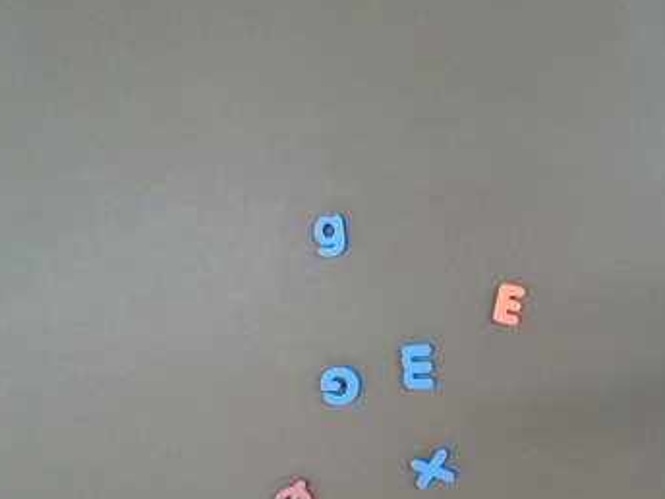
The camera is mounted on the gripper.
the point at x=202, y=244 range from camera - 63.5 centimeters
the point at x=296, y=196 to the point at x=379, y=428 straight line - 20.4 centimeters
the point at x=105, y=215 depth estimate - 64.4 centimeters
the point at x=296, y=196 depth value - 62.8 centimeters
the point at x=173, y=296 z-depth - 63.6 centimeters
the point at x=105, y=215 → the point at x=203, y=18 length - 17.9 centimeters
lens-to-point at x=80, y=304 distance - 64.4 centimeters
